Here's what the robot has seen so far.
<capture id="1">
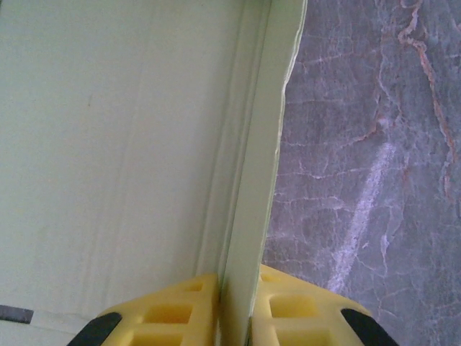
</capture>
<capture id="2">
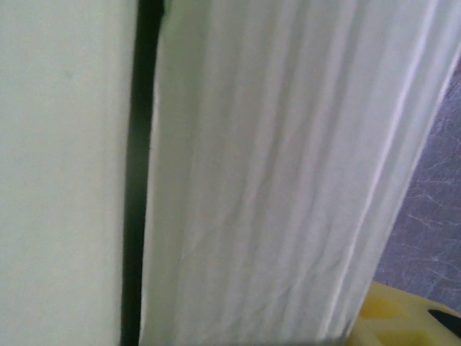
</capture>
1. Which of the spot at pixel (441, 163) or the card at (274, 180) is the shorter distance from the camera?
The card at (274, 180)
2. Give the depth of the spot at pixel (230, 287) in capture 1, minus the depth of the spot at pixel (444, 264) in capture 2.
-58 millimeters
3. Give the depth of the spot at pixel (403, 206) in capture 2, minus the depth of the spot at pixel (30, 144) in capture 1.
43 millimeters
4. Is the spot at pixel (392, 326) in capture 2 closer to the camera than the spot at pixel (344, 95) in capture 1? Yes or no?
Yes
